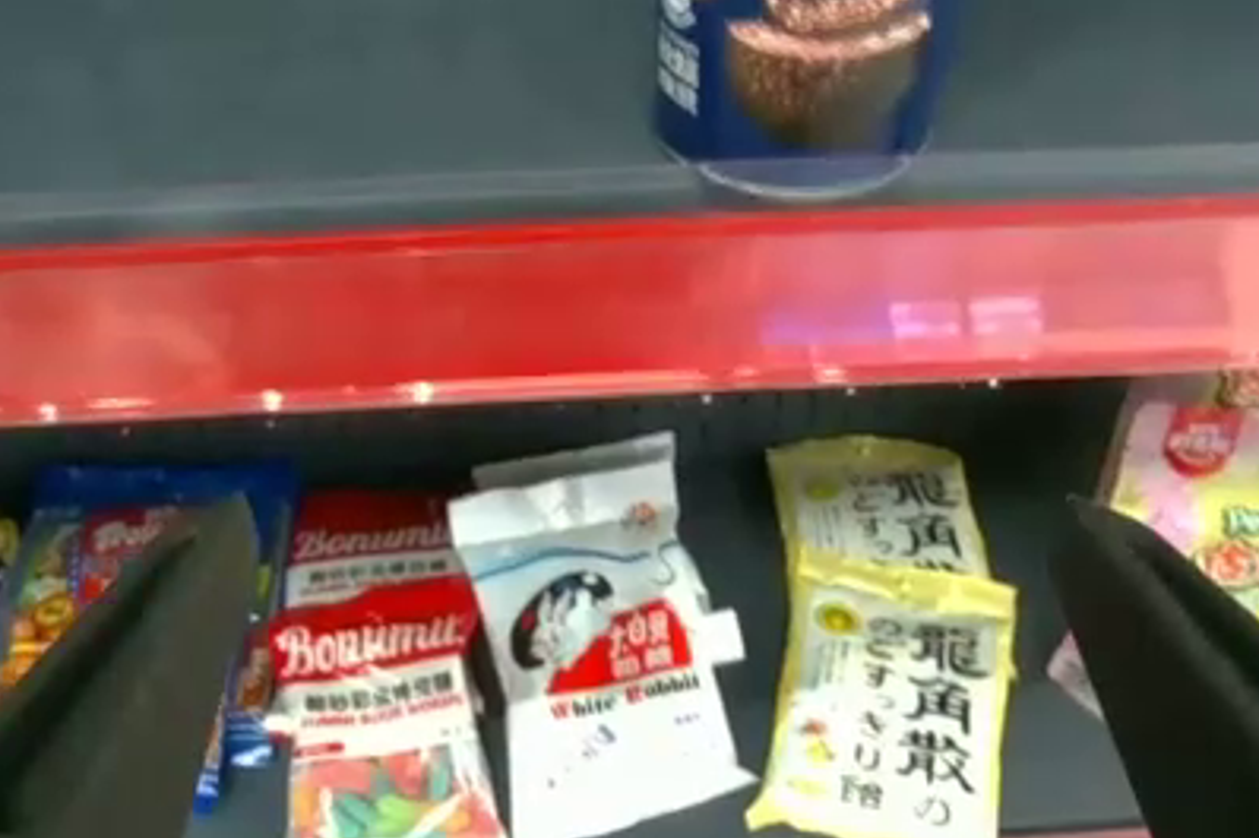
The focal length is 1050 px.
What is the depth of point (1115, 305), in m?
0.25
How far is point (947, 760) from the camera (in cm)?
57.8
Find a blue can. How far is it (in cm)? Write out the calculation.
Pixel: (805, 74)
Endpoints: (653, 99), (937, 99)
Size in pixels = 937 - 653 = 284 px
True size: about 6.2 cm
Distance from the camera = focal length * true size / size in pixels = 1050 * 6.2 / 284 = 22.9 cm
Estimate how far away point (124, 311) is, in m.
0.23
